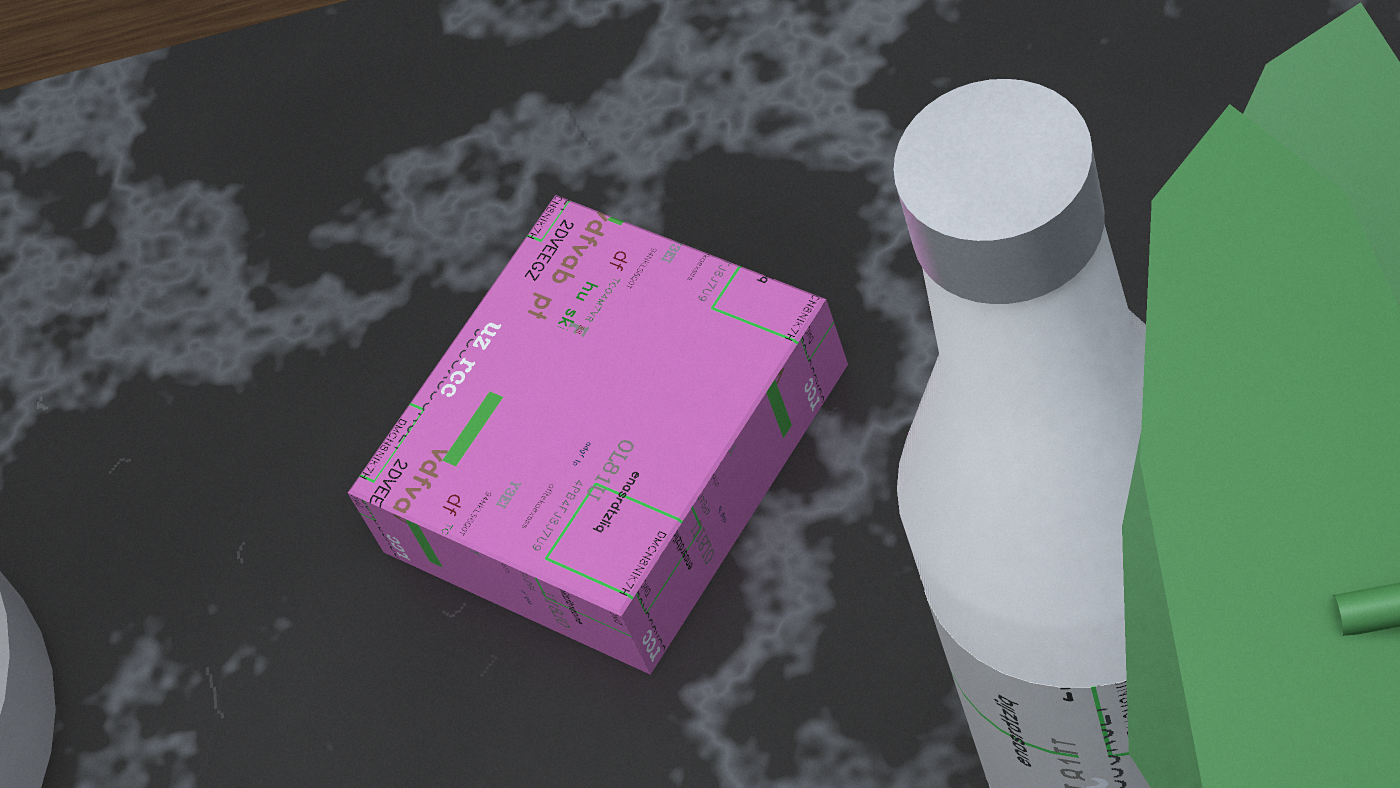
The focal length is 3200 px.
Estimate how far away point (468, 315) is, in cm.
77.8
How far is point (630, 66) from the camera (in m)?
0.809
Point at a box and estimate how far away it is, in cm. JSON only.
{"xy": [602, 430], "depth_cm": 71.6}
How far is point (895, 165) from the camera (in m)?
0.484
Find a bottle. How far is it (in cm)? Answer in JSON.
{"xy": [1023, 431], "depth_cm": 51.6}
